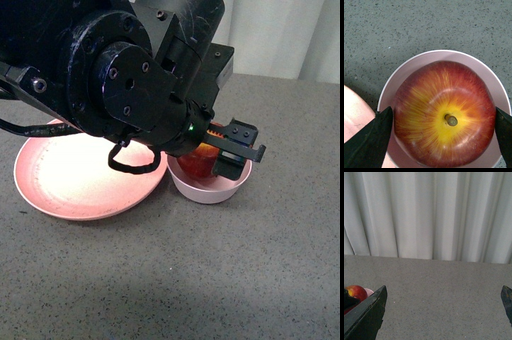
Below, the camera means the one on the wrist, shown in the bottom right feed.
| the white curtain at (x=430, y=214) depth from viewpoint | 58.8 centimeters |
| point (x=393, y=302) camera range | 45.6 centimeters |
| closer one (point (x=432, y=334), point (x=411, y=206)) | Point (x=432, y=334) |
